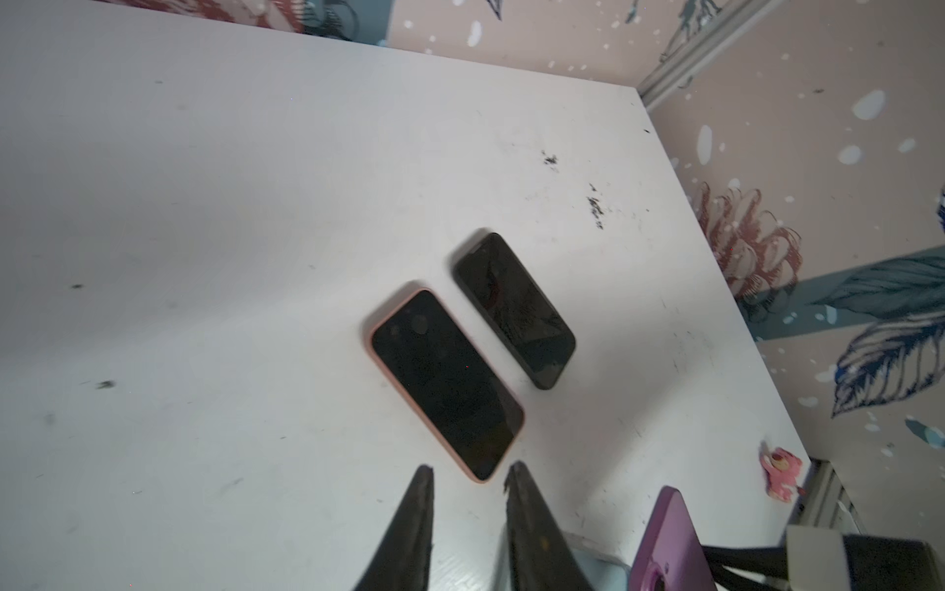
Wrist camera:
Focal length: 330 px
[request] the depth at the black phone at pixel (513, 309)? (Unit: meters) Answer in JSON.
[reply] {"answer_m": 0.332}
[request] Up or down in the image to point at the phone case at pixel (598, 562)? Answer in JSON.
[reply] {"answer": "down"}
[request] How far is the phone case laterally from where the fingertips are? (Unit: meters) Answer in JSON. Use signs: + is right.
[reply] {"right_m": 0.121}
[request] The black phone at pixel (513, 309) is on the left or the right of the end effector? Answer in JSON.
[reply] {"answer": "right"}
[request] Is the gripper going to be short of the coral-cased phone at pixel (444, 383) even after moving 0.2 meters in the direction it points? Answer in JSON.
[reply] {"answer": false}
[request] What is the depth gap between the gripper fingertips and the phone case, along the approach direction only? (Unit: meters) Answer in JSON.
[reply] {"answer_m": 0.105}
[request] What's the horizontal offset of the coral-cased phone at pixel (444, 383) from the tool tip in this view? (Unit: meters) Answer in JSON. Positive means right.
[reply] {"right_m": -0.018}
